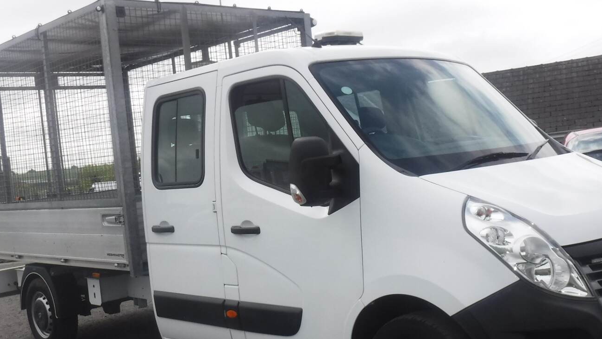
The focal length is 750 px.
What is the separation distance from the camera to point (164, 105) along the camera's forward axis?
548 cm

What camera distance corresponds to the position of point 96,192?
253 inches

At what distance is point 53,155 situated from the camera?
688 centimetres

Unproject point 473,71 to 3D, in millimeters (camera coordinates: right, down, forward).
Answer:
(1192, -678, 5228)

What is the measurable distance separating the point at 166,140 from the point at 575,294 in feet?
10.1

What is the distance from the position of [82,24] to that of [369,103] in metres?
3.02

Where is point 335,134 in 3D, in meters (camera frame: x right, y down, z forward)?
(0.19, -0.20, 4.20)

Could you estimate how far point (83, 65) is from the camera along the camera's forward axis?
644 cm

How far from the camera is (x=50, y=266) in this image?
23.9ft

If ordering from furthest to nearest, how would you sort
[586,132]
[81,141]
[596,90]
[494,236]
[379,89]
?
[596,90] → [586,132] → [81,141] → [379,89] → [494,236]

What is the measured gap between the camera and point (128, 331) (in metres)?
8.12

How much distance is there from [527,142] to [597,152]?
6.36 metres

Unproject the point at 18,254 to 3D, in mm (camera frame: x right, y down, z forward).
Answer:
(-2867, 865, 7574)

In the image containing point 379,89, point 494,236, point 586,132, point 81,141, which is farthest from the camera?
point 586,132

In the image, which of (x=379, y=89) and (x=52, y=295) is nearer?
(x=379, y=89)

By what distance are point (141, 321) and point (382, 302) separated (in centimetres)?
534

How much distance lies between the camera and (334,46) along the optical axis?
497cm

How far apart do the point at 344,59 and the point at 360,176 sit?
36.5 inches

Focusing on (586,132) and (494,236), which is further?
(586,132)

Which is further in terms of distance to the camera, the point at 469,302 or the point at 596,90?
the point at 596,90

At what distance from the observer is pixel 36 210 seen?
7.15 metres

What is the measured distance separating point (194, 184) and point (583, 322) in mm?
2704

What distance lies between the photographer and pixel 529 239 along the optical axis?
3455mm
